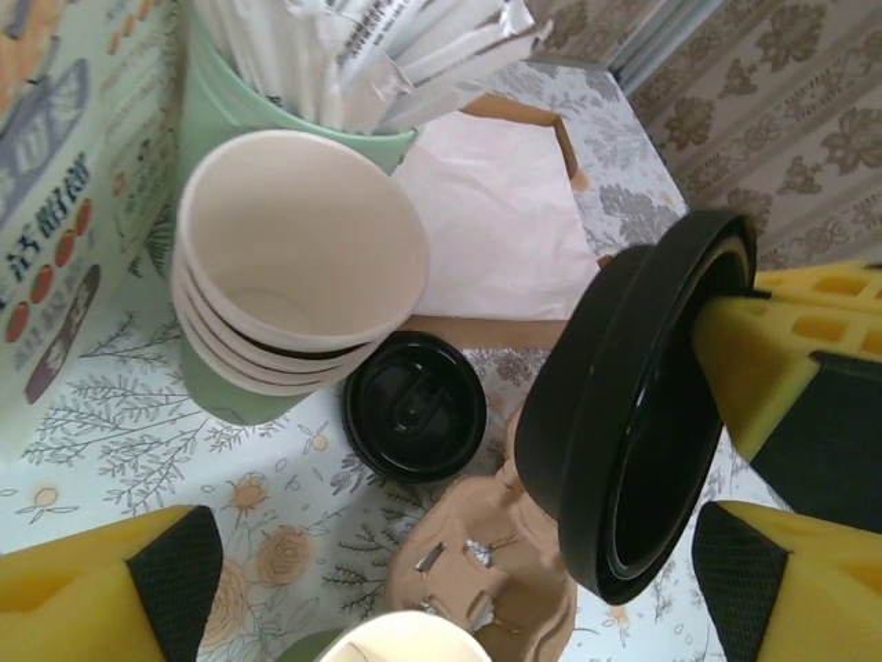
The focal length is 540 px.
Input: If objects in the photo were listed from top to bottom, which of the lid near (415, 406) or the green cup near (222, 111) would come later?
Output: The lid
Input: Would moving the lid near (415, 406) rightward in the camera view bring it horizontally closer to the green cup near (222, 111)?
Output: No
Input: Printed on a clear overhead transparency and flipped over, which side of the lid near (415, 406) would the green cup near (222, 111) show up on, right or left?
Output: Right
